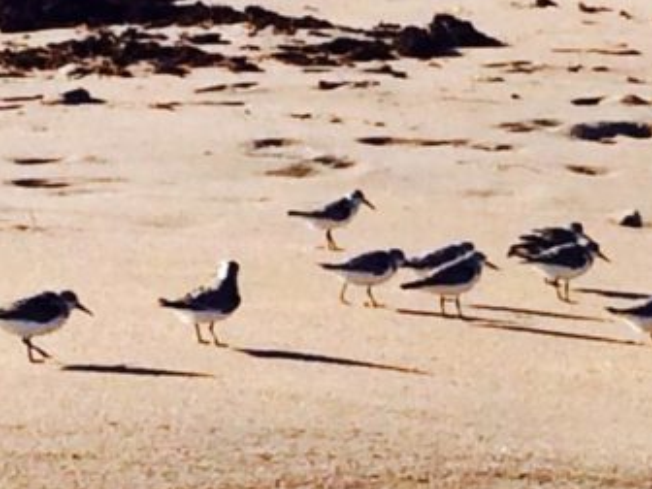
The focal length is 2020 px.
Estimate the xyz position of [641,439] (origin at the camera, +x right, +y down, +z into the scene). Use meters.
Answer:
(1.41, 0.87, 8.94)

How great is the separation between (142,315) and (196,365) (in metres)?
1.37

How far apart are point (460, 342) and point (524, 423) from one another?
1984mm

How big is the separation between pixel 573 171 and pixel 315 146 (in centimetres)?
235

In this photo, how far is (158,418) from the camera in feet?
28.8

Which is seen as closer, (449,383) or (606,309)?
(449,383)

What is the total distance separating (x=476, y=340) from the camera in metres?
11.1

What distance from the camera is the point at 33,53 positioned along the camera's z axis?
23.8m

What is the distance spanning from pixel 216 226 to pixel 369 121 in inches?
200

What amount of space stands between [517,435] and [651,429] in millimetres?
716

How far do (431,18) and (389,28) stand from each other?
6.88 ft

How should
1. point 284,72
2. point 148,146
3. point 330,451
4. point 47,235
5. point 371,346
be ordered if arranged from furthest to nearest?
1. point 284,72
2. point 148,146
3. point 47,235
4. point 371,346
5. point 330,451

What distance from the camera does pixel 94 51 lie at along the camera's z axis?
78.6 feet

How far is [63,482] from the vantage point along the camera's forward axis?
7.95 meters

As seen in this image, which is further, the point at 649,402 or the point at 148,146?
the point at 148,146

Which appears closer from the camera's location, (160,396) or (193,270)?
(160,396)

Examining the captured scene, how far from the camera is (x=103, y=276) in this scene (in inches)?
488

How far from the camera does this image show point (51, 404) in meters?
8.94

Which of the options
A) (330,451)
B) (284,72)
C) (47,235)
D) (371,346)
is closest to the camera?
(330,451)

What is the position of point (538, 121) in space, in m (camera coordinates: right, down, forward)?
(2.02, -1.17, 19.13)

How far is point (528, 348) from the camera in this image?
10958 mm

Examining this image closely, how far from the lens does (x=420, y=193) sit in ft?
52.5

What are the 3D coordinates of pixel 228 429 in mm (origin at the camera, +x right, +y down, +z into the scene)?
(-417, 789, 8627)
